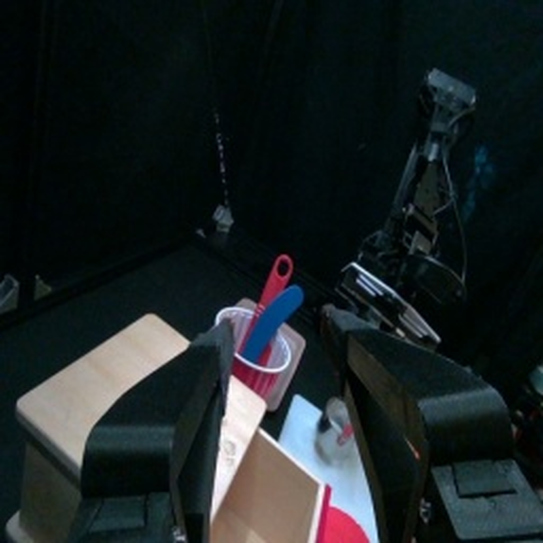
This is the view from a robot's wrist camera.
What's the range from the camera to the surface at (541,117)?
Approximately 72.7 cm.

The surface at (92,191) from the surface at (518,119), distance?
About 88.4 cm apart.

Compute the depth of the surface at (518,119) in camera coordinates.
Close to 74.1 cm.

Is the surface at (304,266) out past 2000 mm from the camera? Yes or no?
No.

